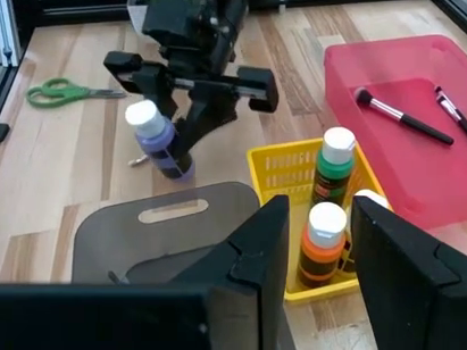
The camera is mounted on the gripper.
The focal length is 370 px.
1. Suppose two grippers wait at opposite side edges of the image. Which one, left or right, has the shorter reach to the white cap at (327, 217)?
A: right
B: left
A
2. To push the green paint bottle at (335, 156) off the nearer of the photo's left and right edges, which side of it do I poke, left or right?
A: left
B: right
A
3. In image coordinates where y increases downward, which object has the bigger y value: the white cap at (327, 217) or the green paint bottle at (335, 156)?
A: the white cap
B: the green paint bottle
A
